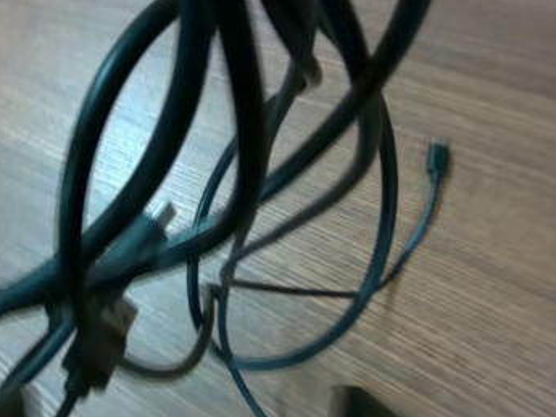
Find the distance between the surface at (463, 13) and the surface at (336, 248). I need it in inches. Digits only.
6.2
Of the two, the surface at (434, 355) and the surface at (395, 110), which is closest to the camera?
surface at (434, 355)
What distance separates the surface at (223, 303) from the camera? I need it in inches. Digits only.
11.5
